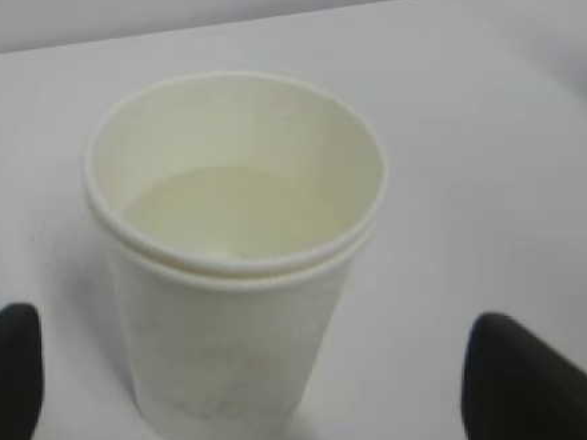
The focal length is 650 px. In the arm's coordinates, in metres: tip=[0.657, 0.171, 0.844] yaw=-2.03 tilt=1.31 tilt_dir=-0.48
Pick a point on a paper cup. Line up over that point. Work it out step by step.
Paper cup: at (236, 270)
Spot straight below the gripper: (260, 339)
Gap right in the picture: about -0.006 m
Gap up in the picture: about 0.005 m
Picture right, in the arm's axes = (cos(yaw), sin(yaw)) = (cos(-2.03), sin(-2.03)) = (-0.443, -0.896)
Picture up, in the arm's axes = (-sin(yaw), cos(yaw)) = (0.896, -0.443)
Move = gap right * picture right + gap up * picture up = -0.006 * (-0.443, -0.896) + 0.005 * (0.896, -0.443) = (0.007, 0.003) m
Goal = tip + move = (0.657, 0.171) + (0.007, 0.003) = (0.664, 0.174) m
Distance to move = sqrt(0.007^2 + 0.003^2) = 0.008 m
Lined up before the move (within 0.02 m)? 0.008 < 0.02, so yes
